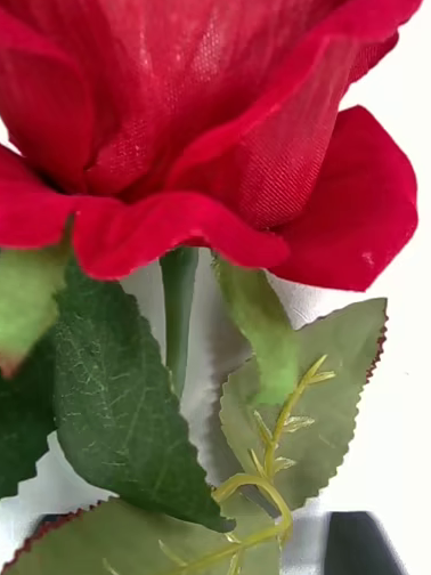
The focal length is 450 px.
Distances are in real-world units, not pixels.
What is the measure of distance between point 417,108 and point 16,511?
5.25 inches

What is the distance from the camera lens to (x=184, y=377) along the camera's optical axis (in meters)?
0.102

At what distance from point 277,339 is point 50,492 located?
0.226ft

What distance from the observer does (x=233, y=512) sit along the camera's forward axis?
0.090 meters

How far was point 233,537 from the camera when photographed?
8.5 centimetres

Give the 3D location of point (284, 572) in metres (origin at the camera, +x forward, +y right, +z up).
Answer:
(0.103, 0.016, -0.067)

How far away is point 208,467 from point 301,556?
31 millimetres

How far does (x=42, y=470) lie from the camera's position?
100 millimetres

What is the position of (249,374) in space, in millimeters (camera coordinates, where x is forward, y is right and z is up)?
(99, 7, -19)

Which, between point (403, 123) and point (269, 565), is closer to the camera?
point (269, 565)

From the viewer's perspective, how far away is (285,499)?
9.9 cm

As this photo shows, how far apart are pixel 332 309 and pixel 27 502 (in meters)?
0.084

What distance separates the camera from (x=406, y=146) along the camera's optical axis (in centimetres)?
10.9

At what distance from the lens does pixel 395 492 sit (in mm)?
105

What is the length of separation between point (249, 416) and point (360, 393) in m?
0.025

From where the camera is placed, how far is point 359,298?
0.351 feet

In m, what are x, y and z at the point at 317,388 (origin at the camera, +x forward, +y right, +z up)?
(0.099, 0.022, -0.022)

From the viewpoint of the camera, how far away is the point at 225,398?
99mm
